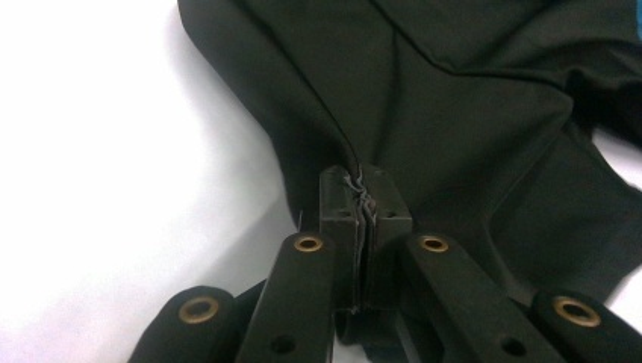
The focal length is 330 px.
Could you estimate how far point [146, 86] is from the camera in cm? 17.1
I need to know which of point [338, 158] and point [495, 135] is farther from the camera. point [495, 135]
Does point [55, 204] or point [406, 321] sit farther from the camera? point [55, 204]
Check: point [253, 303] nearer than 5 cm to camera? No
